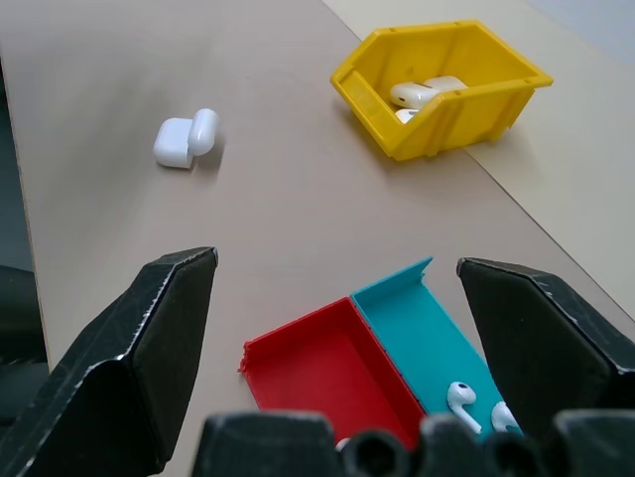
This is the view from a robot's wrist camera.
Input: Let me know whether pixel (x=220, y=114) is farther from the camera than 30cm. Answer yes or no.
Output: Yes
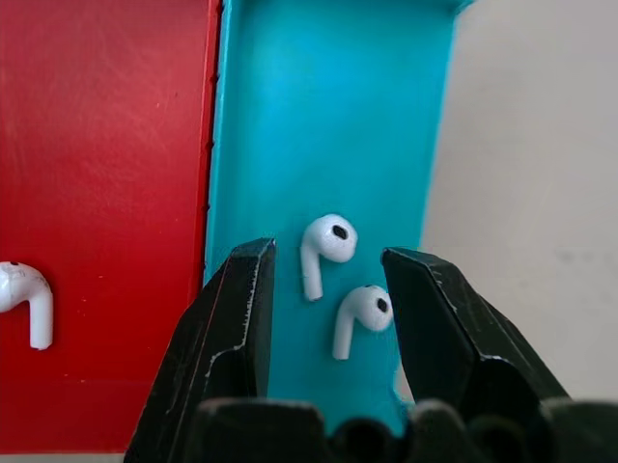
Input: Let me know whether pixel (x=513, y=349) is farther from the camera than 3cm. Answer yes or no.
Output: Yes
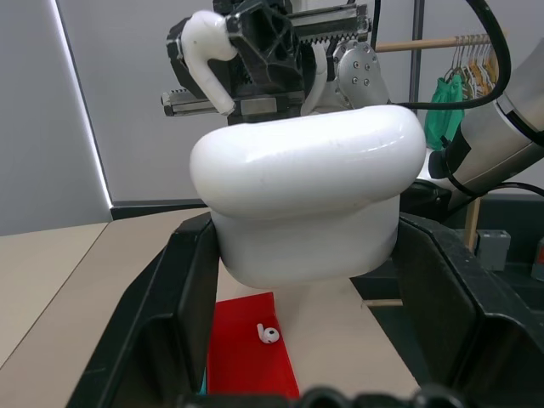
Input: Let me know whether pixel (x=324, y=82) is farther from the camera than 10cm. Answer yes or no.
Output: Yes
